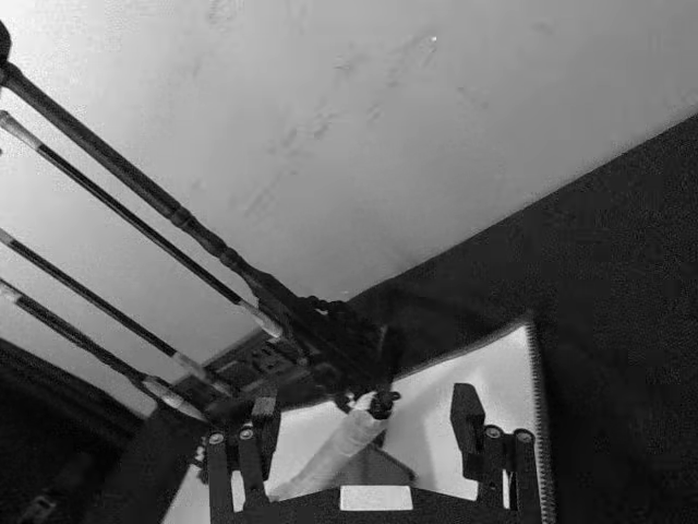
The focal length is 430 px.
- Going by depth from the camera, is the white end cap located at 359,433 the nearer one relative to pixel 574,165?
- yes
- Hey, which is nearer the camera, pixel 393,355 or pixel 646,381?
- Between pixel 393,355 and pixel 646,381, the one more in the foreground is pixel 646,381.
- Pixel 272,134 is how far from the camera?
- The camera is separated from pixel 272,134 by 39.7 centimetres.
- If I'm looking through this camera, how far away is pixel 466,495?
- From where the picture was taken, pixel 466,495 is about 22.6 centimetres away.
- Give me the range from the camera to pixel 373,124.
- The z-distance from the camera to pixel 373,124 is 36.3 centimetres.
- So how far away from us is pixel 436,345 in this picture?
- The image puts pixel 436,345 at a depth of 33.2 centimetres.
